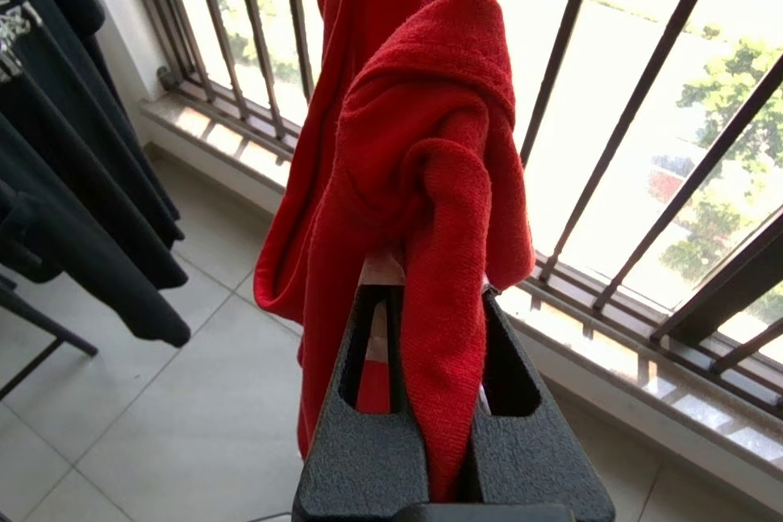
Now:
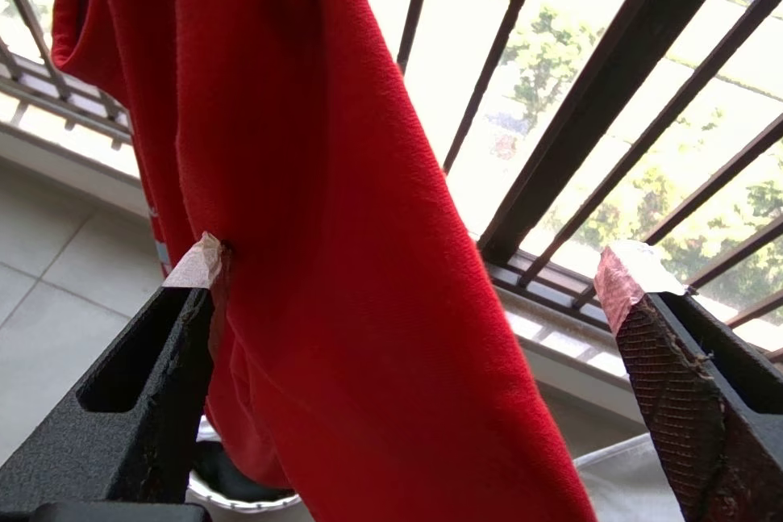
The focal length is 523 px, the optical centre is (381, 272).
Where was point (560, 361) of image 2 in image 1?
[753, 464]
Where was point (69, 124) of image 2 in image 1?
[279, 160]
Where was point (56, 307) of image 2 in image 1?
[245, 319]
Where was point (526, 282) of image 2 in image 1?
[723, 370]
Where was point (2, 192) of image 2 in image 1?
[214, 212]
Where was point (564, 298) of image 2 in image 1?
[769, 394]
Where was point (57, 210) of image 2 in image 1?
[255, 232]
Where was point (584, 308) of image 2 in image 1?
out of view
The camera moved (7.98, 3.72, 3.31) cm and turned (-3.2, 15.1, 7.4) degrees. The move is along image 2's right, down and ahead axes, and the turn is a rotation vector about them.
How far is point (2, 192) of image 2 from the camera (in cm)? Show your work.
In image 1: (214, 212)
Lens distortion: too large to triangulate
Depth by eye ≈ 143.6 cm
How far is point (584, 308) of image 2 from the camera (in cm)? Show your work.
In image 1: out of view, so can't triangulate
Depth by eye ≈ 112.1 cm
